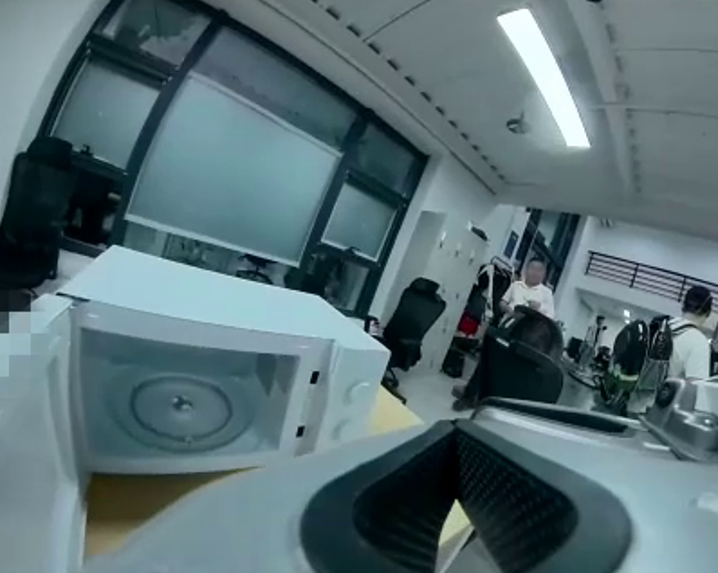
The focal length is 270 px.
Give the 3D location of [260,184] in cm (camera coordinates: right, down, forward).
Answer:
(-92.8, -92.0, 250.9)

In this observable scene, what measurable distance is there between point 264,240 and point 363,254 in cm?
109.8

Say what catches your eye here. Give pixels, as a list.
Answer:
- open microwave (195, 397)

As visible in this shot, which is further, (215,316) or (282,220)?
(282,220)

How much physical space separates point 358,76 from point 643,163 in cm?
278.1

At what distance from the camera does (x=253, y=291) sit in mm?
520

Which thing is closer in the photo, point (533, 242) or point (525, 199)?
point (525, 199)

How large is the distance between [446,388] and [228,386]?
2.803 meters

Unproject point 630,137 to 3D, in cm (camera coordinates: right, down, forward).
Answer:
(211.0, -130.6, 134.8)

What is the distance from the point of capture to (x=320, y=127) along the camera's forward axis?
8.474 feet

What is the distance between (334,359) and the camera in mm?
410

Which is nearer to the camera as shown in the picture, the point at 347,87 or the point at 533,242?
the point at 347,87

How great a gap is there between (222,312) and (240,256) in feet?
8.089

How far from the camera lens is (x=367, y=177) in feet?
9.651

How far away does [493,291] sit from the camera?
11.712ft

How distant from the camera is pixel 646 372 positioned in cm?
82.8

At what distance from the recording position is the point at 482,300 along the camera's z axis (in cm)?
355.4

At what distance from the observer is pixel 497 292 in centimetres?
362.6
